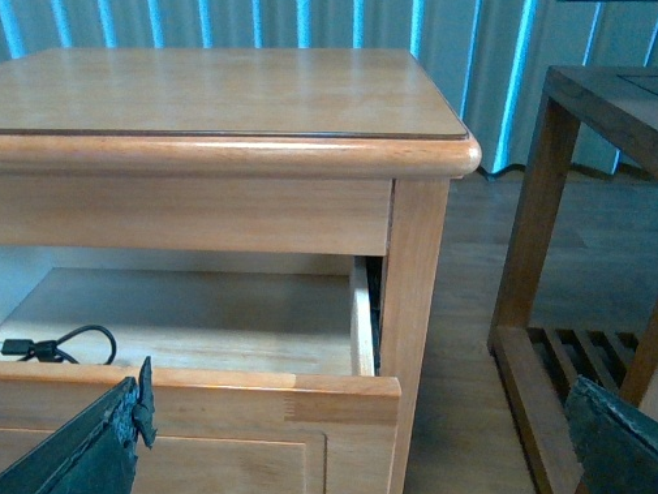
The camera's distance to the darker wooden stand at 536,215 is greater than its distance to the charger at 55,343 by 13.5 inches.
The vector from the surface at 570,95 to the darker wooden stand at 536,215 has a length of 7.7 inches.
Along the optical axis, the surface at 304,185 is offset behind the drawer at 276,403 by 3.2 inches.
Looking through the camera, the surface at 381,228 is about 14.5 inches away.
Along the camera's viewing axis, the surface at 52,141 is 13.1 inches out.
